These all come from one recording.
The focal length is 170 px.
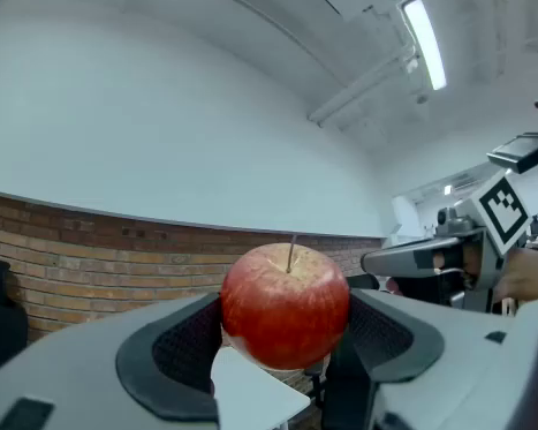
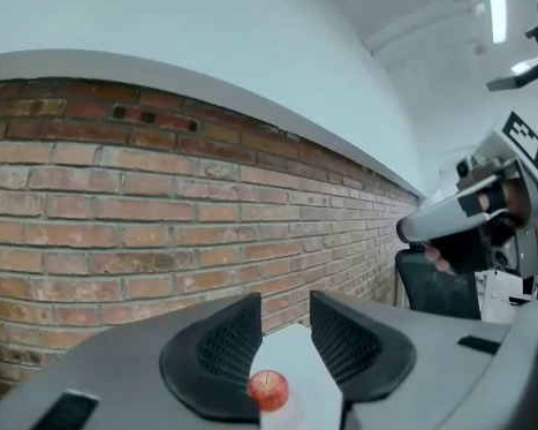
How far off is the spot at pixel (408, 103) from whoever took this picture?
213.6cm
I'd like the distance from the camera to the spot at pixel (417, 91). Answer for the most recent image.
186.7cm
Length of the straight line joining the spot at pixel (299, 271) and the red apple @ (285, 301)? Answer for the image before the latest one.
1.5cm
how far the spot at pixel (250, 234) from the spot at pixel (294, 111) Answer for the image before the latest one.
140.6cm
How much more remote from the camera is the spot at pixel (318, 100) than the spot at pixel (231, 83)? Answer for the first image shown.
76.9cm
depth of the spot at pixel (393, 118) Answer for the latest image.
118.8cm
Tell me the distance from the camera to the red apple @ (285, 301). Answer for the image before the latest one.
6.8cm
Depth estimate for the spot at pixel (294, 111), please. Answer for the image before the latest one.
168.2cm
